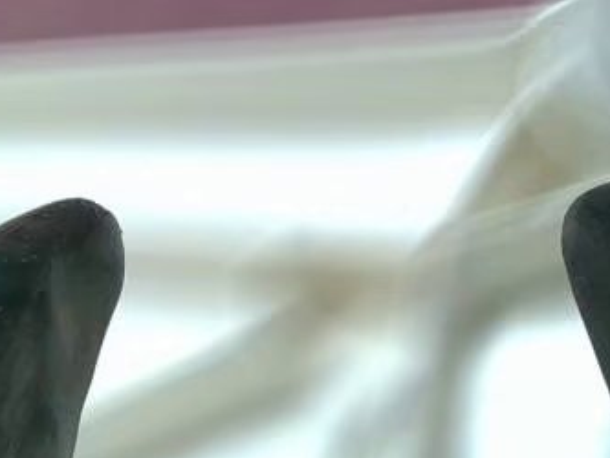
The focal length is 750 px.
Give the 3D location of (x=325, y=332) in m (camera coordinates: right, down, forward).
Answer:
(0.004, 0.023, 0.166)

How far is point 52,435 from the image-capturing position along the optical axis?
0.078m

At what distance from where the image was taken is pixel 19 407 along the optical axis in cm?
6.8

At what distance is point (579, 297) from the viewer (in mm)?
102

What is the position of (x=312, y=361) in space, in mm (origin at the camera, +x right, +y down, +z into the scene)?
(2, 29, 165)

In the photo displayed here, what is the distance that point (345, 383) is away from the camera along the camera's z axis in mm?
160

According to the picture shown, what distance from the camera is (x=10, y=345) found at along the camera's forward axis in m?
0.066

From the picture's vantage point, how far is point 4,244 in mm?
80

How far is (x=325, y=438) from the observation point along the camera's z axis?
0.157 m

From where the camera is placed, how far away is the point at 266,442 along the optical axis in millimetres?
161

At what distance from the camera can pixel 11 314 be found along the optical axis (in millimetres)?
68
